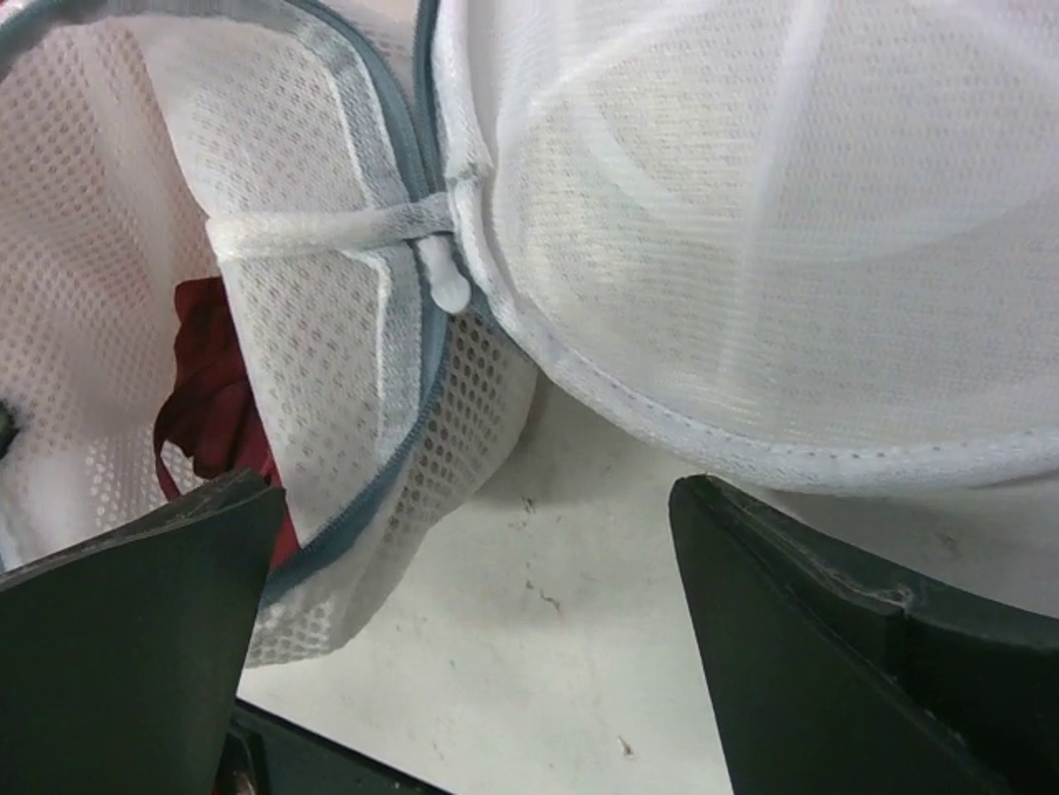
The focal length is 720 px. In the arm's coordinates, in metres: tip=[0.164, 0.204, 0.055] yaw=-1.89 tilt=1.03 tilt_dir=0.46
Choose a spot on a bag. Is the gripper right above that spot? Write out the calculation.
Bag: pixel (566, 131)
Going straight down, the gripper lands at: (471, 484)
Offset right in the picture ≈ 0.022 m
Offset up in the picture ≈ 0.067 m
Picture right, in the arm's axes = (cos(yaw), sin(yaw)) = (cos(-1.89), sin(-1.89)) = (-0.314, -0.949)
Picture up, in the arm's axes = (-sin(yaw), cos(yaw)) = (0.949, -0.314)
Move = offset right * picture right + offset up * picture up = 0.022 * (-0.314, -0.949) + 0.067 * (0.949, -0.314) = (0.057, -0.042) m
New position = tip + move = (0.164, 0.204) + (0.057, -0.042) = (0.221, 0.162) m
Distance to move = sqrt(0.057^2 + (-0.042)^2) = 0.071 m
Lined up (within 0.02 m)? 0.071 >= 0.02, so no
